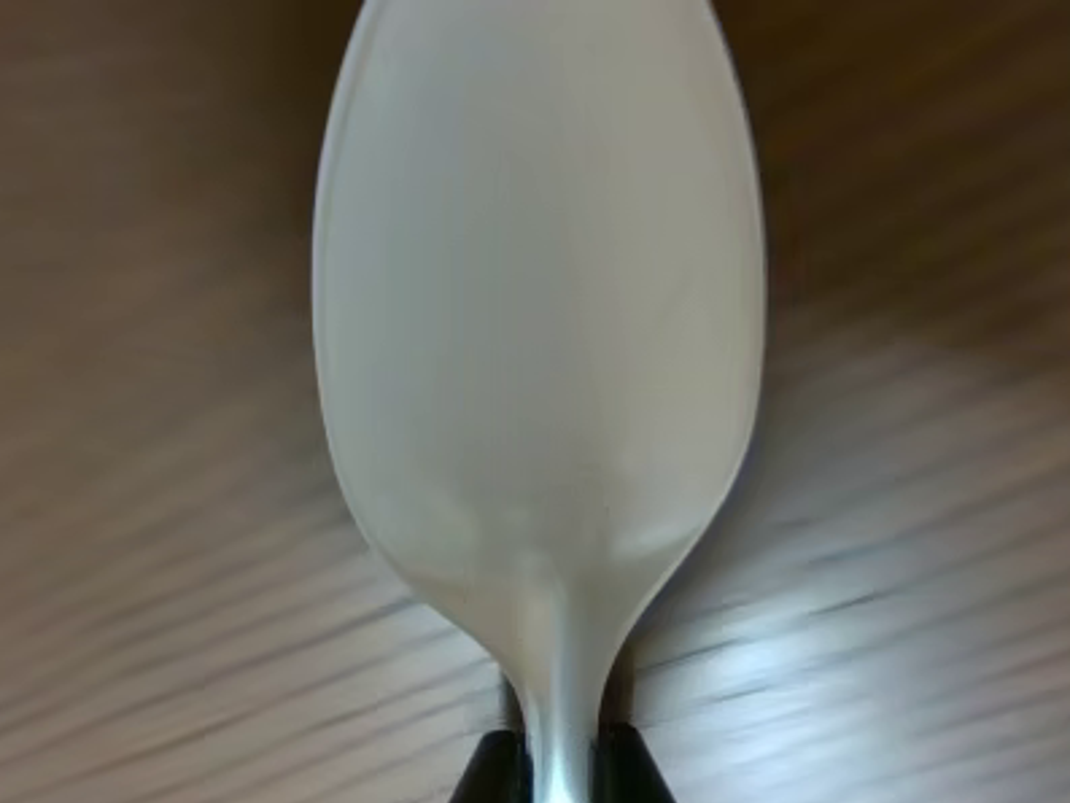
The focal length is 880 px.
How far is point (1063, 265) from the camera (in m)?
0.072
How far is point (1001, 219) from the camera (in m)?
0.071
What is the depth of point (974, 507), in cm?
8.3
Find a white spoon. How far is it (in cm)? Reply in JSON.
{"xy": [540, 246], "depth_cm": 7.1}
